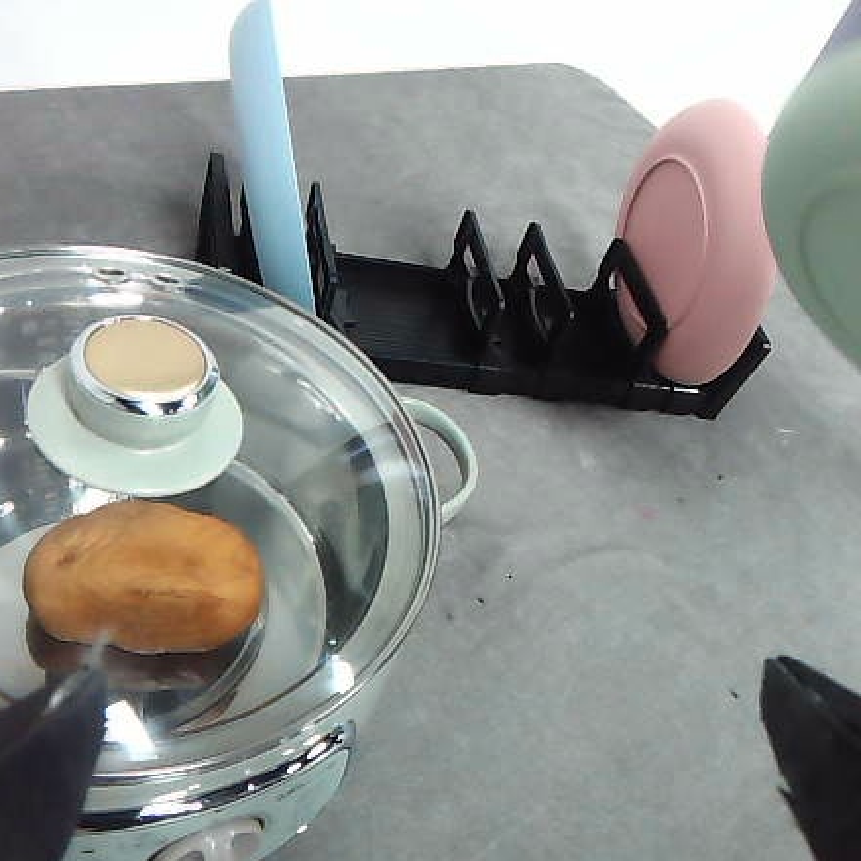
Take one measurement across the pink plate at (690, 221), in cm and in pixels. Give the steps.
Actual size ≈ 19.0 cm
Opposite edges: (685, 110), (706, 381)
Apparent size = √((706 − 685)² + (381 − 110)²) = 272 px
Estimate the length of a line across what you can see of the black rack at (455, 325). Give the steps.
Actual size ≈ 12.3 cm
Opposite edges: (516, 395), (545, 240)
Apparent size = √((545 − 516)² + (395 − 240)²) = 158 px
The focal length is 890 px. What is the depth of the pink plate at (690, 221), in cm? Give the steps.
Distance from the camera = focal length × actual size / apparent size = 890 × 19.0 / 272 = 62.2 cm
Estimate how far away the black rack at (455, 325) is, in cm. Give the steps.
Distance from the camera = focal length × actual size / apparent size = 890 × 12.3 / 158 = 69.3 cm
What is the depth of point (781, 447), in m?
0.728
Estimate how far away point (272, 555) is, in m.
0.443
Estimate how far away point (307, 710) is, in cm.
30.4
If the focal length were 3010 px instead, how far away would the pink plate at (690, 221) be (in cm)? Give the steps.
Distance from the camera = focal length × actual size / apparent size = 3010 × 19.0 / 272 = 210.3 cm
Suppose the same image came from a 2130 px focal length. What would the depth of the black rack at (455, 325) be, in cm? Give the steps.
Distance from the camera = focal length × actual size / apparent size = 2130 × 12.3 / 158 = 165.8 cm
